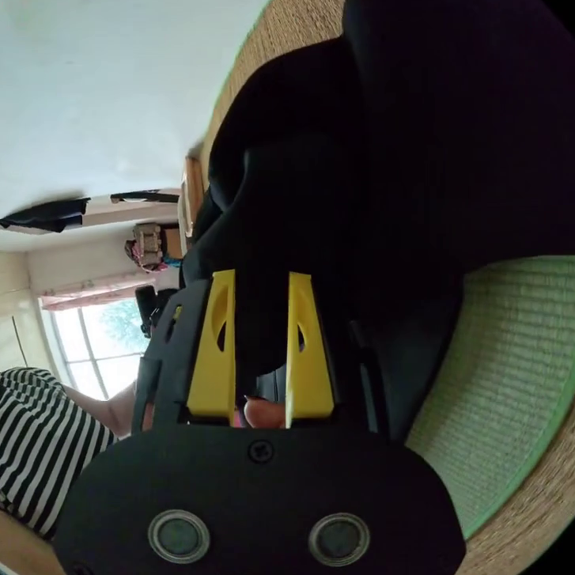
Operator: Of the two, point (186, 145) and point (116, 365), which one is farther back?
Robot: Point (116, 365).
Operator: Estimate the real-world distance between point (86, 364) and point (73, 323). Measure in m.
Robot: Around 0.75 metres.
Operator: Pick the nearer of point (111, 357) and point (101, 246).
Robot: Point (101, 246).
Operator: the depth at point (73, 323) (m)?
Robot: Around 2.48 metres.
